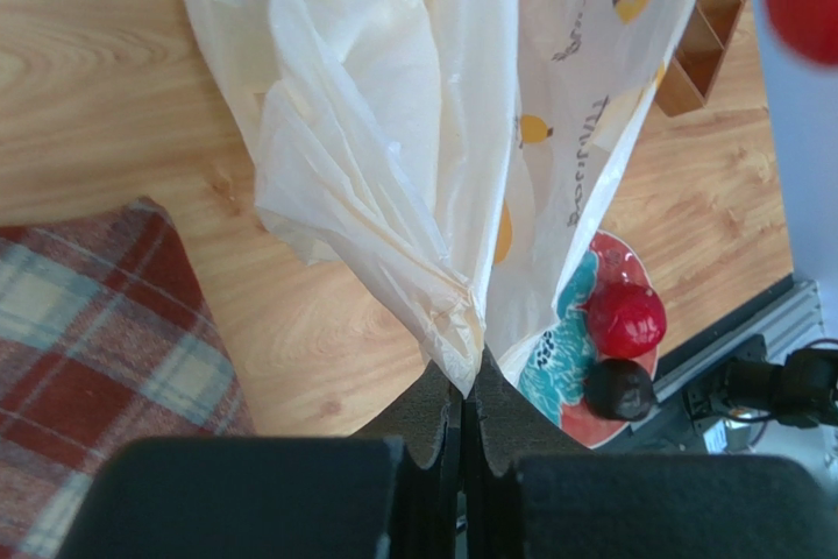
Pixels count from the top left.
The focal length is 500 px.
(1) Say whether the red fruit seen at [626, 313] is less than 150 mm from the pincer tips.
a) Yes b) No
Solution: b) No
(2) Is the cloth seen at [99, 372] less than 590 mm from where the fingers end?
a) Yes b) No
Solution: a) Yes
